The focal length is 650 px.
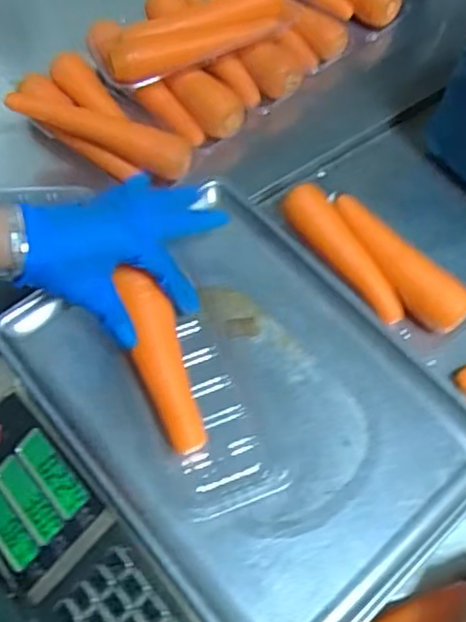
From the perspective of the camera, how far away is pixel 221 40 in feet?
2.343

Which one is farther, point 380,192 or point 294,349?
point 380,192

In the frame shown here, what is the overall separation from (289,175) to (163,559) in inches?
17.04

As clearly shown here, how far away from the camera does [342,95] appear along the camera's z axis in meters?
0.781

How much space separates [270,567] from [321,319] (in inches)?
7.60

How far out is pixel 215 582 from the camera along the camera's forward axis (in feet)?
1.433

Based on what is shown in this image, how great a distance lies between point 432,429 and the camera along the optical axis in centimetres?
49.1

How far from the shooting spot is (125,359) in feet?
1.664

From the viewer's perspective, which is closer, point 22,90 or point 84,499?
point 84,499

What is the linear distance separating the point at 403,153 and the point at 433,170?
0.130 feet

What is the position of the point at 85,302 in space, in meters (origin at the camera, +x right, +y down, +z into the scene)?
(-0.103, -0.006, 0.451)

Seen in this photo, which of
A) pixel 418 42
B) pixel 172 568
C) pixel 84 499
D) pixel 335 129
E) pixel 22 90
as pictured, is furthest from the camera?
pixel 418 42

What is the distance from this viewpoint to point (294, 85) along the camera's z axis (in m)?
0.739

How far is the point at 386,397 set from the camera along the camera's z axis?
501 mm

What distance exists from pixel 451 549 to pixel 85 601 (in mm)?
309

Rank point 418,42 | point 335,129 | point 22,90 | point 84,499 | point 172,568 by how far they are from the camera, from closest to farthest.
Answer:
point 172,568
point 84,499
point 22,90
point 335,129
point 418,42

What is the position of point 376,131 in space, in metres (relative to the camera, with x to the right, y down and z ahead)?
(0.168, -0.211, 0.757)

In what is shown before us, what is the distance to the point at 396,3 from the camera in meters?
0.783

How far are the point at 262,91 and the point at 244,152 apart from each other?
0.071 meters

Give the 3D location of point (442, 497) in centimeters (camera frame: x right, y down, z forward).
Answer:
(14.9, 13.2, 46.5)

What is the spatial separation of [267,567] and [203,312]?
198 mm

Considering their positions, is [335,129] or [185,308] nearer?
[185,308]

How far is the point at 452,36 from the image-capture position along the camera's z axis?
0.846m
